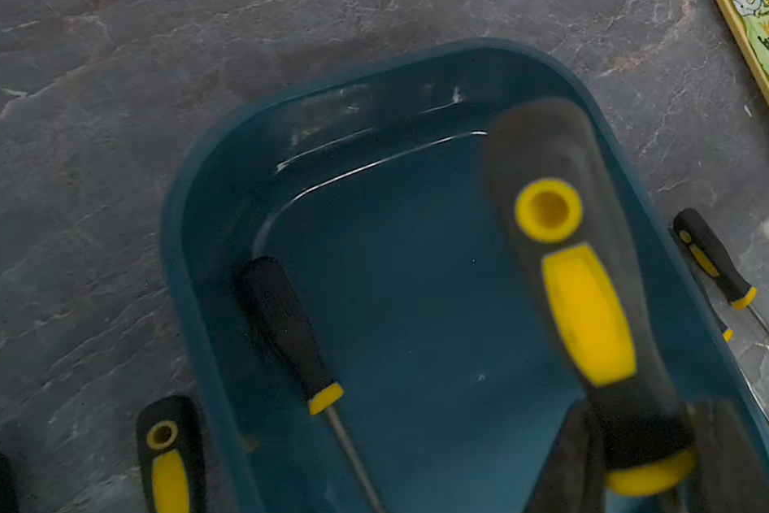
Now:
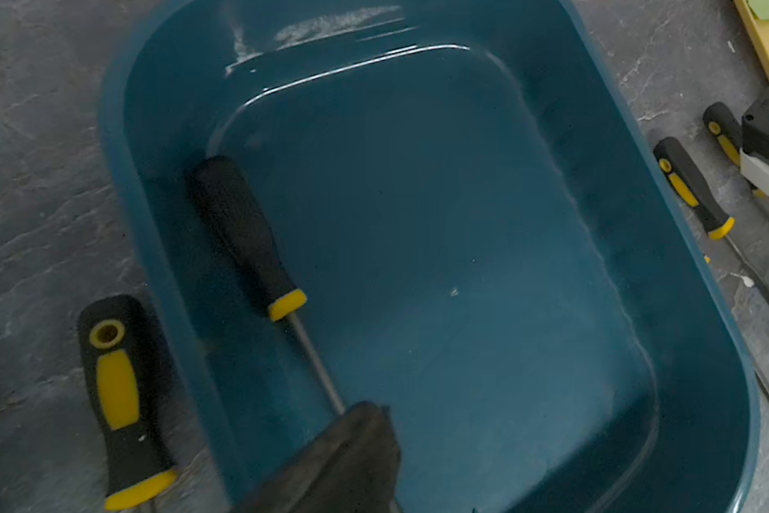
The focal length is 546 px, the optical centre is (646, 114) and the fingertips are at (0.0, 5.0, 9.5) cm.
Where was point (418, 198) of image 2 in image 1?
[447, 284]
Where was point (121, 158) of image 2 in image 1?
[178, 269]
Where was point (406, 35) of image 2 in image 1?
[435, 125]
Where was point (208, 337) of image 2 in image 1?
[251, 435]
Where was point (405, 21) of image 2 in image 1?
[434, 112]
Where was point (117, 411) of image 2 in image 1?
[170, 511]
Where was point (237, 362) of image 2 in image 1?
[278, 458]
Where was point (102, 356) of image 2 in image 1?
[157, 457]
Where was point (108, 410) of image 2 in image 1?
[162, 510]
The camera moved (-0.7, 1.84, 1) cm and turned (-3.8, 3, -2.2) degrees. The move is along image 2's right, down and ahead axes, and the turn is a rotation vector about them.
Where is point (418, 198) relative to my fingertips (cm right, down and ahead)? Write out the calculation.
Same point in image 1: (447, 284)
Lens distortion: small, but non-square pixels can throw off triangulation
Depth by eye ≈ 24.7 cm
Right of the camera ≈ -10.3 cm
Down from the camera ≈ 3.6 cm
Offset = (right, down, depth) − fingertips = (-10.3, 3.6, 24.7) − (0.0, 5.0, 9.5) = (-10.3, -1.4, 15.2) cm
Would closing now pinch that exact spot? no
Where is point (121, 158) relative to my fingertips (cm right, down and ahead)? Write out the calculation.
Same point in image 1: (178, 269)
Lens distortion: small, but non-square pixels can throw off triangulation
Depth by eye ≈ 15.5 cm
Right of the camera = (x − centre x) × depth / focal length = (121 − 646) × 15.5 / 546 = -14.9 cm
Down from the camera = (y − centre y) × depth / focal length = (158 − 114) × 15.5 / 546 = 1.2 cm
Offset = (right, down, depth) − fingertips = (-14.9, 1.2, 15.5) − (0.0, 5.0, 9.5) = (-14.9, -3.8, 6.0) cm
Would closing now pinch that exact spot? no
